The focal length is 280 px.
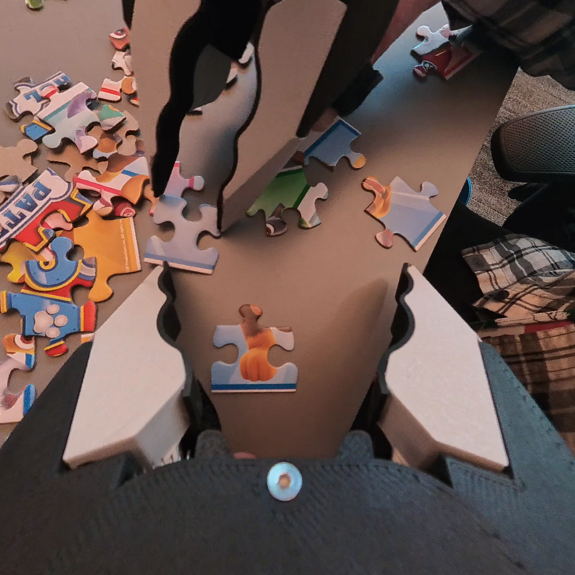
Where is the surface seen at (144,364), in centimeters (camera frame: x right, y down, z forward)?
(-4.0, 2.1, 7.6)

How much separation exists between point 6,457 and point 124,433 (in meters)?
0.022

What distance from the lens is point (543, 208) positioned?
437 millimetres

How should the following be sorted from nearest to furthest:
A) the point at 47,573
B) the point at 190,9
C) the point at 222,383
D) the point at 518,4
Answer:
the point at 47,573 → the point at 190,9 → the point at 222,383 → the point at 518,4

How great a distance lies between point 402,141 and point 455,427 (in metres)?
0.176

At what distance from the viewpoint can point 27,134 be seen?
160mm

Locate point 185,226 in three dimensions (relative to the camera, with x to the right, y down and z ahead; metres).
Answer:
(-0.057, -0.034, 0.154)

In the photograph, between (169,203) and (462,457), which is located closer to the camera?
(462,457)

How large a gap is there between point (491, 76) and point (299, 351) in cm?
23.4

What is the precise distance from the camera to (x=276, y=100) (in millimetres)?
108

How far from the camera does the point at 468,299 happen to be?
282 mm

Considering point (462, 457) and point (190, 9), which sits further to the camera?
point (190, 9)

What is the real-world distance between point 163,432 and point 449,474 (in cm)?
6.1

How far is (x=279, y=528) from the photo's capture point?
1.71 inches

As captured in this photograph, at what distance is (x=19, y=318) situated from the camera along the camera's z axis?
14.0cm

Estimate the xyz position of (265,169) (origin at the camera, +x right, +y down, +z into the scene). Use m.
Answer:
(-0.010, -0.052, 0.124)

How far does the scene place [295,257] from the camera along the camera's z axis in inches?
6.22

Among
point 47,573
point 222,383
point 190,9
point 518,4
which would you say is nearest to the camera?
point 47,573

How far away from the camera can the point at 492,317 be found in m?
0.254

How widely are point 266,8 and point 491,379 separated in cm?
13.6

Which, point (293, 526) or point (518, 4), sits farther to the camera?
point (518, 4)

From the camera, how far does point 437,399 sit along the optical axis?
0.067m

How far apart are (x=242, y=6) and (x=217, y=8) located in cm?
1.5
